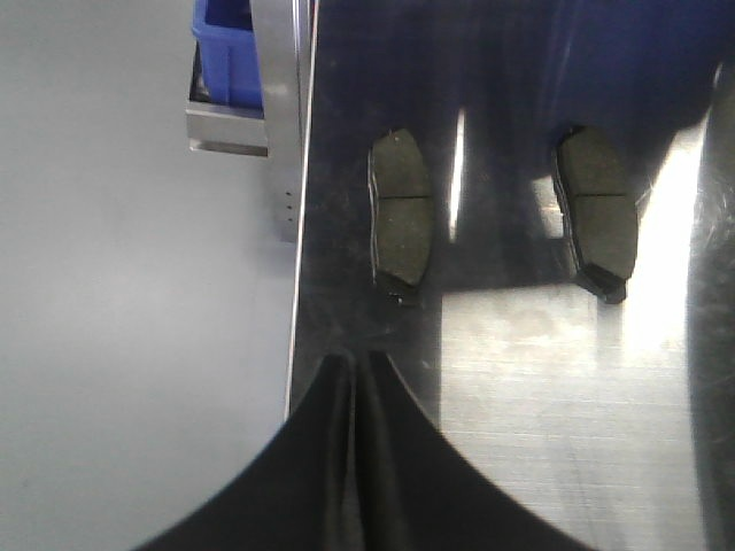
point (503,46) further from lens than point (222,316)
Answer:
Nope.
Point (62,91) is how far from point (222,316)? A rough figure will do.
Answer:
61 cm.
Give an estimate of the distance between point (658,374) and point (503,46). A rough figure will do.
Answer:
22 cm.
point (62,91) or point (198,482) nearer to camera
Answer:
Point (198,482).
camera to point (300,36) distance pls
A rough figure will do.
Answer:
60 cm.
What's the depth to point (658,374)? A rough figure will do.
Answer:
29 cm.
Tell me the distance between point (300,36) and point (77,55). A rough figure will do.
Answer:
85 cm.
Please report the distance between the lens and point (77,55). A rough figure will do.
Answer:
123 cm.
